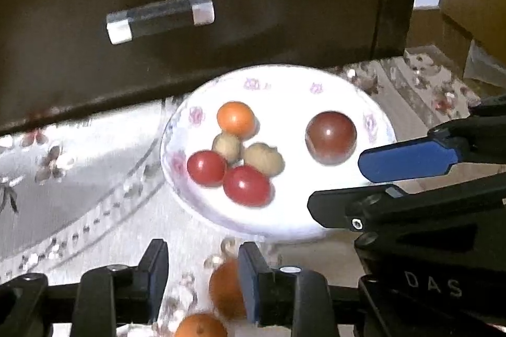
Question: For a 7 centimeters opening, is the small orange fruit at pixel (x=235, y=117) narrow enough? (yes/no)
Answer: yes

Question: i need the depth for the dark red plum at pixel (x=331, y=131)
Answer: 27.1 centimeters

Question: distance camera the small orange fruit at pixel (x=235, y=117)
Answer: 30.7 centimeters

